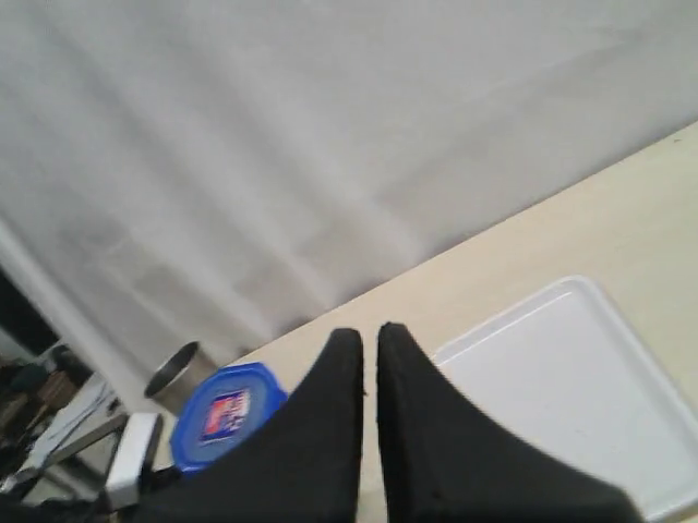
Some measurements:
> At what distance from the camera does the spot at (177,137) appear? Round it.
Approximately 77 centimetres
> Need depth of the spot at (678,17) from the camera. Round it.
Approximately 60 centimetres
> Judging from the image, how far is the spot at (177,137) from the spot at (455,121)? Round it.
Approximately 39 centimetres
